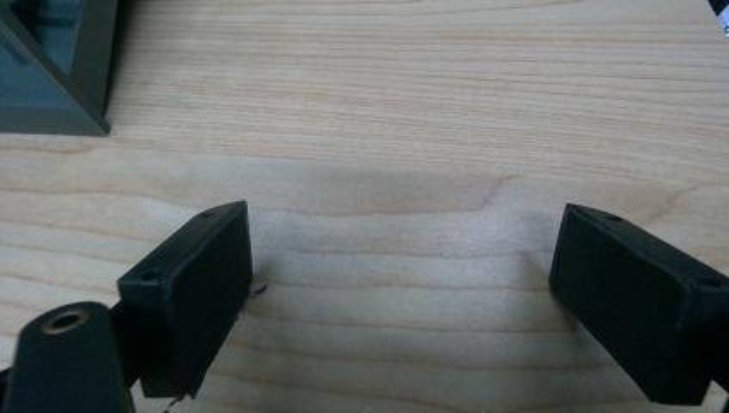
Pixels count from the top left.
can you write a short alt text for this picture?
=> a black gripper is open over a bare patch of pale wood, with the corner of a dark frame or tray at the top left.
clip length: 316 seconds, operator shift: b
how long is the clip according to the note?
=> the clip is 316 seconds long.
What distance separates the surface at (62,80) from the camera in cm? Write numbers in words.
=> Eleven centimetres
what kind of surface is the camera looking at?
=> it's a light wooden surface with visible grain.
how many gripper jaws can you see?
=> two jaws
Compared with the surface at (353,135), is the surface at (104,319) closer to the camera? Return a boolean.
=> True
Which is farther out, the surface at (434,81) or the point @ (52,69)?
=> The surface at (434,81)
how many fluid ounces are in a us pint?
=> 16 fluid ounces
